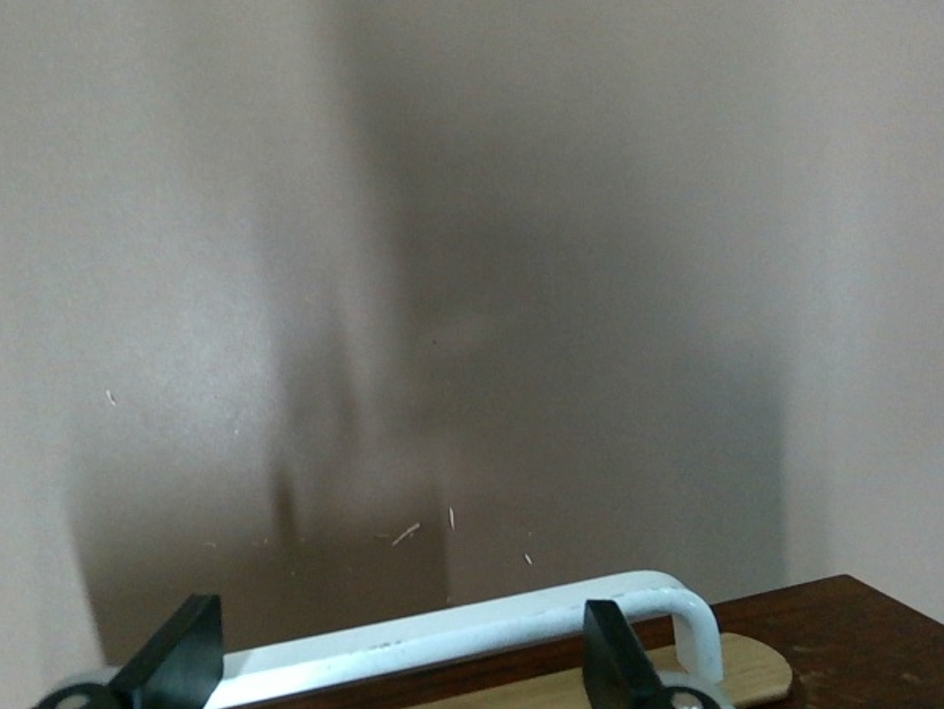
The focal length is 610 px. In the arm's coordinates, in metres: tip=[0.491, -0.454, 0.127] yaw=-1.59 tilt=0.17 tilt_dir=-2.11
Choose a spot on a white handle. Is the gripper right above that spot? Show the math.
White handle: pixel (455, 638)
Going straight down, the gripper lands at: (405, 615)
Offset right in the picture ≈ 0.012 m
Offset up in the picture ≈ -0.002 m
Picture right, in the arm's axes = (cos(yaw), sin(yaw)) = (cos(-1.59), sin(-1.59)) = (-0.019, -1.000)
Picture up, in the arm's axes = (-sin(yaw), cos(yaw)) = (1.000, -0.019)
Move = offset right × picture right + offset up × picture up = 0.012 × (-0.019, -1.000) + (-0.002) × (1.000, -0.019) = (-0.002, -0.012) m
Target = tip + move = (0.491, -0.454) + (-0.002, -0.012) = (0.489, -0.466) m
Distance to move = √((-0.002)² + (-0.012)²) = 0.012 m
Lined up (within 0.02 m)? 0.012 < 0.02, so yes
